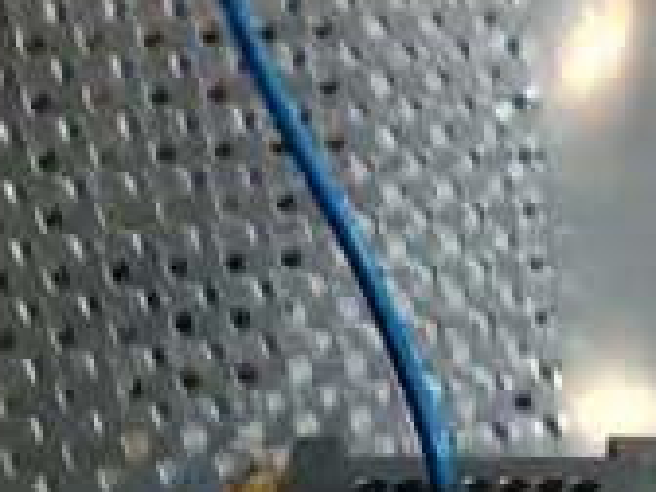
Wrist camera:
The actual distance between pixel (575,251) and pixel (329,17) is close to 123 millimetres.
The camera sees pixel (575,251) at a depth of 433 millimetres.
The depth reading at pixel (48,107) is 427 millimetres.
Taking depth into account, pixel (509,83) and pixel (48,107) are 163 millimetres apart.
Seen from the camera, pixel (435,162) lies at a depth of 433 millimetres.
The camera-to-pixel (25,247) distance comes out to 423 millimetres.
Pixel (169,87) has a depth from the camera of 430 millimetres.
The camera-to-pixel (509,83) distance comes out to 438 millimetres.
